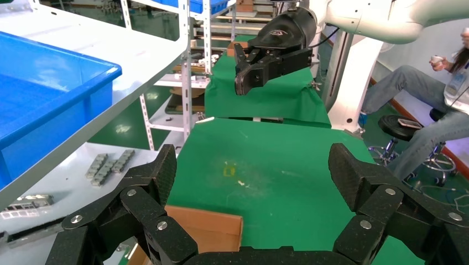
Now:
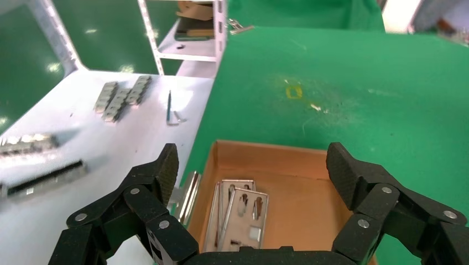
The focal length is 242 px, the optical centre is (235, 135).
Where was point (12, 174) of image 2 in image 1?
[13, 225]
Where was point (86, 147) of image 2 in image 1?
[73, 205]
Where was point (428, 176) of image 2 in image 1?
[302, 234]
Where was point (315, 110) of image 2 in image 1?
[240, 185]
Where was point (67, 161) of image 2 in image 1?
[56, 216]
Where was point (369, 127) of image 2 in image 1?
[273, 198]
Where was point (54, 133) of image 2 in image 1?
[51, 193]
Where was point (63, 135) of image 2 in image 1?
[58, 195]
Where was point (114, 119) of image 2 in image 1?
[100, 183]
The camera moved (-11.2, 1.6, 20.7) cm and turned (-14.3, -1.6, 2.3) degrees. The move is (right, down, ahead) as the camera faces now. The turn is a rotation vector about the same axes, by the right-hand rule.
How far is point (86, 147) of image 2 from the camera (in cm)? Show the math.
Same point in image 1: (73, 205)
Lens distortion: small
With the camera's turn undone = (73, 205) rotated by (14.3, 1.6, -2.3) degrees = (91, 148)
Shift in x = 91 - 86 = 5 px, too small to triangulate
Depth by eye: about 52.5 cm
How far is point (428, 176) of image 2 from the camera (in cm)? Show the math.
Same point in image 1: (302, 234)
Lens distortion: small
With the camera's turn undone = (302, 234) rotated by (14.3, 1.6, -2.3) degrees = (307, 167)
Shift in x = 307 - 428 = -121 px
Pixels from centre = 307 - 235 = 72 px
Depth = (focal length * move right - pixels from centre * move ahead) / shift = (242 * (-11.2) - 72 * 20.7) / (-121) = (-2710.4 - 1490.4) / (-121) = -4200.8 / (-121) = 34.7 cm
